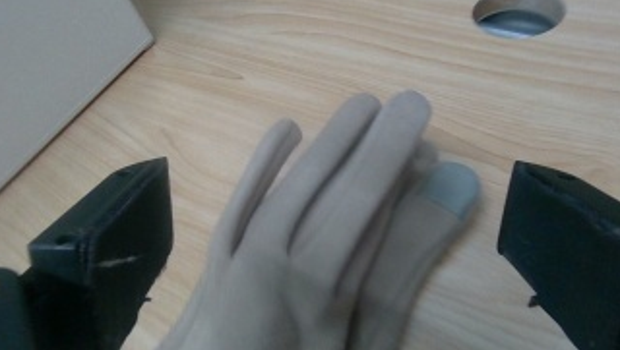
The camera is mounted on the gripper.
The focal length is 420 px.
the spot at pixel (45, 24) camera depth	25.7 centimeters
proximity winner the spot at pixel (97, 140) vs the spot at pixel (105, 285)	The spot at pixel (105, 285)
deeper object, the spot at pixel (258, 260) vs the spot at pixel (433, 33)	The spot at pixel (433, 33)
